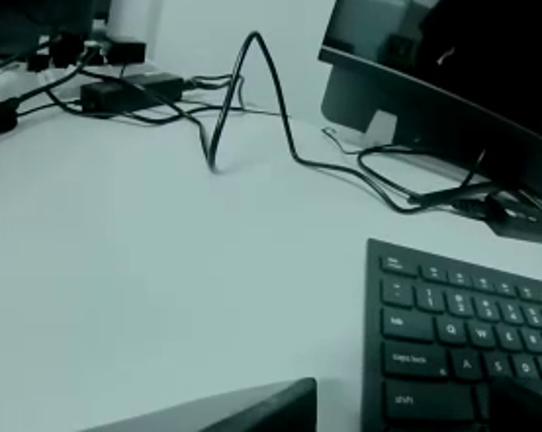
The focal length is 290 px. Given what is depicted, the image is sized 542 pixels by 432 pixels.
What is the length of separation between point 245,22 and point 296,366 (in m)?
0.552

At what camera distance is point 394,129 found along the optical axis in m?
0.399

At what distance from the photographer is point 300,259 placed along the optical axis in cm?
18.8

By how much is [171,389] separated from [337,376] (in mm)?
69

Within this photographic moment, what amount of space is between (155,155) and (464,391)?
0.965 ft

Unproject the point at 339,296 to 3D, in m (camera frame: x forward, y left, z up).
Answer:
(0.163, -0.037, -0.046)

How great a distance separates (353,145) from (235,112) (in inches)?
6.74

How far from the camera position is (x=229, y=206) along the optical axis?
23.2cm

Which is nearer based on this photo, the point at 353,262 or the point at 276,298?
the point at 276,298

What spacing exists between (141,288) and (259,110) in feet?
1.199

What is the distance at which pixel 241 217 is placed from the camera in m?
0.220

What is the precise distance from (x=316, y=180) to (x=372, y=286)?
16.2 cm

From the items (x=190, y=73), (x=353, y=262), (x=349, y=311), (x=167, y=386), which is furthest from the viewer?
(x=190, y=73)

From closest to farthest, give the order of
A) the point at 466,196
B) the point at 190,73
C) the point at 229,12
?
the point at 466,196 → the point at 229,12 → the point at 190,73

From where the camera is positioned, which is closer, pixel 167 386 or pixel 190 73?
pixel 167 386

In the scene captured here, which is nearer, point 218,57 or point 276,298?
point 276,298

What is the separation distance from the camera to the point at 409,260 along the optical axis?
158 millimetres

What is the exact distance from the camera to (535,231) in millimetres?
247

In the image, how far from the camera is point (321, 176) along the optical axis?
0.982 ft

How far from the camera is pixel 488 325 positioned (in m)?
0.118

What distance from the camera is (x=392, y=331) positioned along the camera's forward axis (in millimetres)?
122

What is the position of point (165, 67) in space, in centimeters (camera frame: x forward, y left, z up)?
(57.7, 21.5, 27.7)

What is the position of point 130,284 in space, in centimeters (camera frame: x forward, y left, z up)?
(15.7, 7.3, -3.3)
